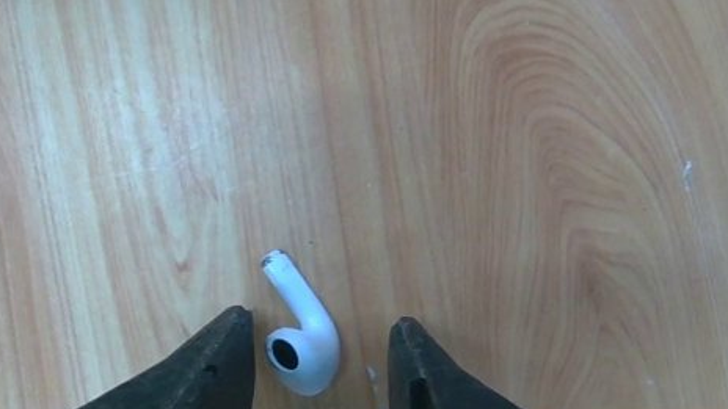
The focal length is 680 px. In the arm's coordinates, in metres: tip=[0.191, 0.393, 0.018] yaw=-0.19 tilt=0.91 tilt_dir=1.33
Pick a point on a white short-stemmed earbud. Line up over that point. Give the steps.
White short-stemmed earbud: pixel (300, 350)
Where the gripper would land: (319, 326)
Gap right in the picture ~ -0.005 m
Gap up in the picture ~ -0.005 m
Picture right, in the arm's axes = (cos(yaw), sin(yaw)) = (cos(-0.19), sin(-0.19)) = (0.982, -0.189)
Picture up, in the arm's axes = (-sin(yaw), cos(yaw)) = (0.189, 0.982)
Move = gap right * picture right + gap up * picture up = -0.005 * (0.982, -0.189) + (-0.005) * (0.189, 0.982) = (-0.006, -0.004) m
Target = tip + move = (0.191, 0.393) + (-0.006, -0.004) = (0.185, 0.389) m
Length of the move = sqrt((-0.006)**2 + (-0.004)**2) = 0.007 m
Lined up to begin with (within 0.02 m)? 0.007 < 0.02, so yes
